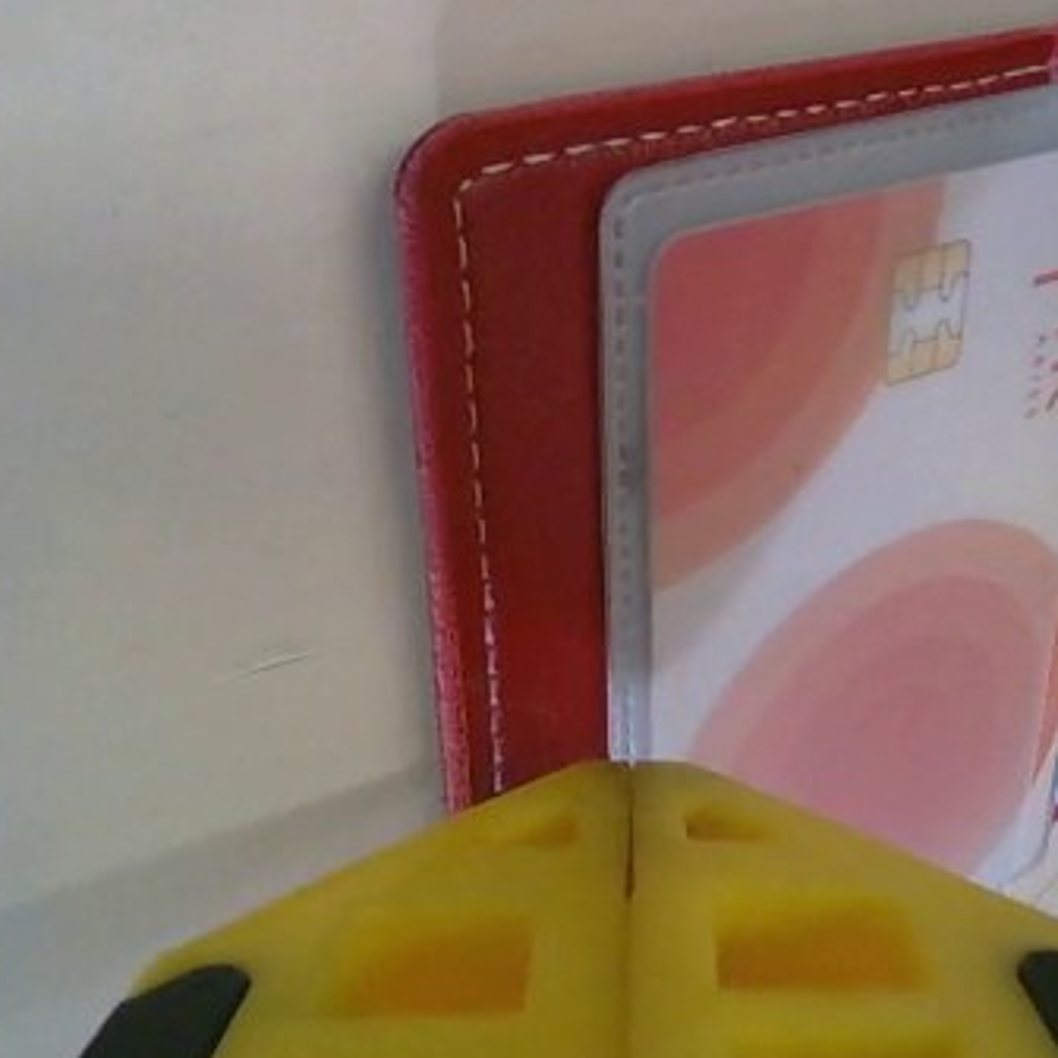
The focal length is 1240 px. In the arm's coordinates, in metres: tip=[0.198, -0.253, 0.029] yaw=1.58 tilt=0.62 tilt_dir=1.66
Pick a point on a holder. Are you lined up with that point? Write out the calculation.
Holder: at (517, 464)
Spot straight below the gripper: (579, 772)
Gap right in the image: about -0.004 m
Gap up in the image: about 0.029 m
Image right, in the arm's axes = (cos(yaw), sin(yaw)) = (cos(1.58), sin(1.58)) = (-0.009, 1.000)
Image up, in the arm's axes = (-sin(yaw), cos(yaw)) = (-1.000, -0.009)
Move = gap right * image right + gap up * image up = -0.004 * (-0.009, 1.000) + 0.029 * (-1.000, -0.009) = (-0.029, -0.004) m
Goal = tip + move = (0.198, -0.253) + (-0.029, -0.004) = (0.169, -0.257) m
Length of the move = sqrt((-0.029)^2 + (-0.004)^2) = 0.029 m
Lined up (within 0.02 m)? 0.029 >= 0.02, so no
